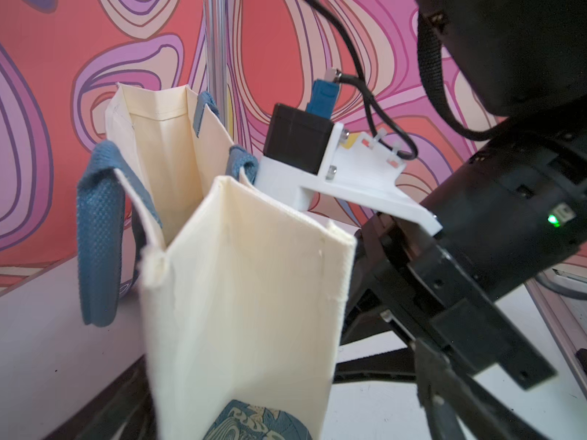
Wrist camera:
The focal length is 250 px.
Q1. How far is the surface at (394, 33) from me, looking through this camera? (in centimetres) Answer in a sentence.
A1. The camera sees the surface at (394, 33) at a depth of 44.6 centimetres.

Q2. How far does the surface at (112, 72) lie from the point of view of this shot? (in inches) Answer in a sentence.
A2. The depth of the surface at (112, 72) is 16.1 inches.

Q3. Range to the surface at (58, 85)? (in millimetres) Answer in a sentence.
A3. The surface at (58, 85) lies at roughly 351 millimetres from the camera.

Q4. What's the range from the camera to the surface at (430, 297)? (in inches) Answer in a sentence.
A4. Seen from the camera, the surface at (430, 297) lies at a depth of 4.4 inches.

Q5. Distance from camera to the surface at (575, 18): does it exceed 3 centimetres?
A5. yep

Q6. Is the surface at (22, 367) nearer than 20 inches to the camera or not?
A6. yep

